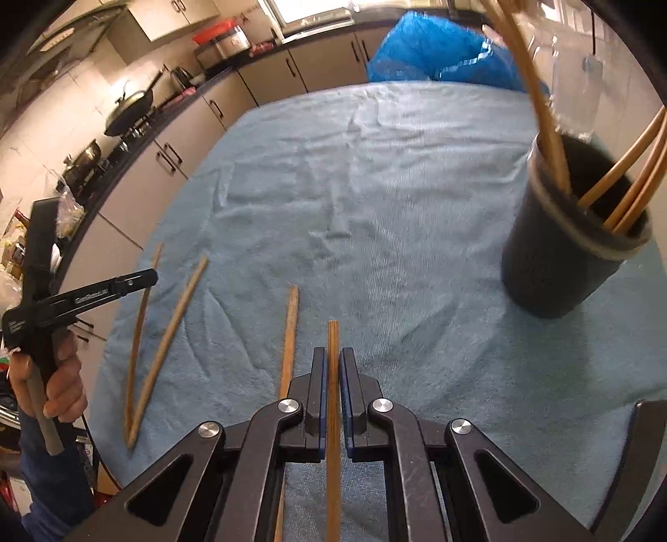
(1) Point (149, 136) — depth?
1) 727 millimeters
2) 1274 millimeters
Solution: 1) 727 millimeters
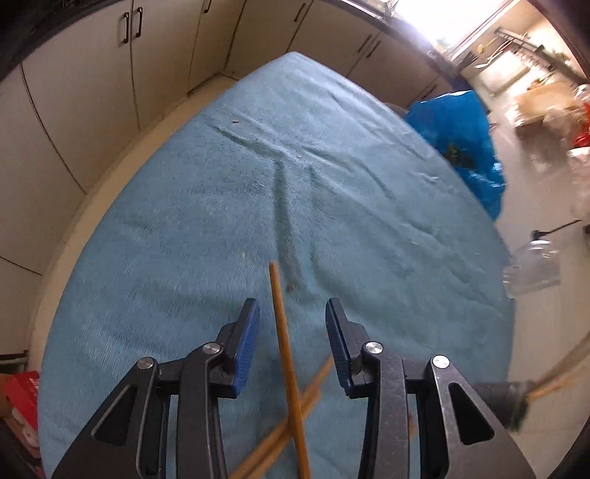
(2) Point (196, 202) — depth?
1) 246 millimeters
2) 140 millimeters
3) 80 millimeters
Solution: 2) 140 millimeters
